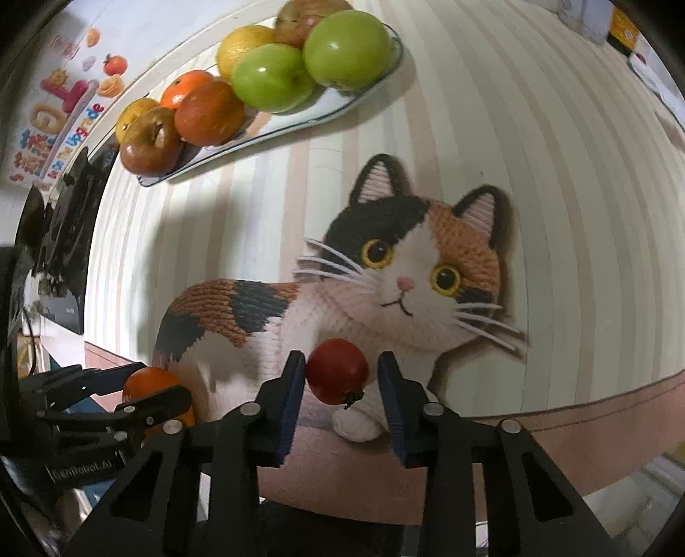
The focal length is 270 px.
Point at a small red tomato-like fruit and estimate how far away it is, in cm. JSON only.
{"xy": [336, 370], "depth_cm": 11.2}
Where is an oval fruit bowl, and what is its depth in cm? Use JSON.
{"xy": [326, 105], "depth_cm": 15.1}
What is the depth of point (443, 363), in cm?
12.3
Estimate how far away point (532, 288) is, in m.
0.11
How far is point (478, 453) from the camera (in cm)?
6.4
